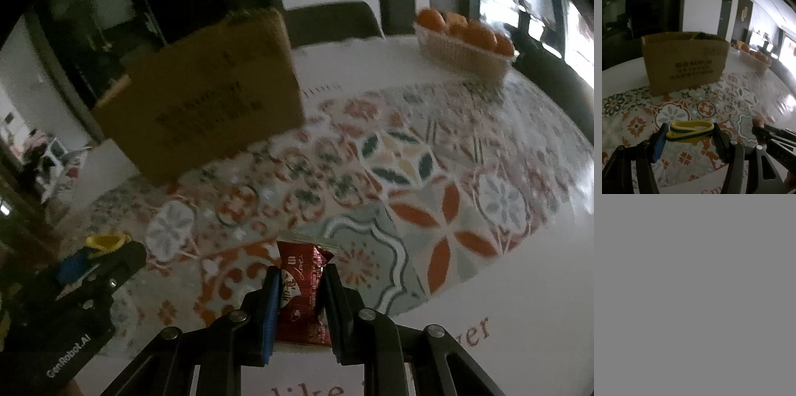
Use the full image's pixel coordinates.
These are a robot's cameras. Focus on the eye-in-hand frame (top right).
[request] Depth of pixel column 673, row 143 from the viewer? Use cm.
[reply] About 16.9cm.
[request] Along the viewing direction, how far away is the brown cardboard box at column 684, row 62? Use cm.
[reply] About 21.2cm.
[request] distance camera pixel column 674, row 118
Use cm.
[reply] About 21.1cm.
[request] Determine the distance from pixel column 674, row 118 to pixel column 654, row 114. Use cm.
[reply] About 5.3cm.
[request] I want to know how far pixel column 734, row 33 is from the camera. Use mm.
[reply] About 2141mm.
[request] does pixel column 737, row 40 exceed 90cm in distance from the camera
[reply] Yep.
